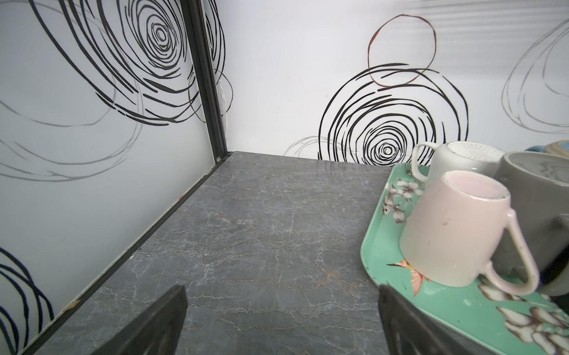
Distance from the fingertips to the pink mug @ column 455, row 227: twenty centimetres.
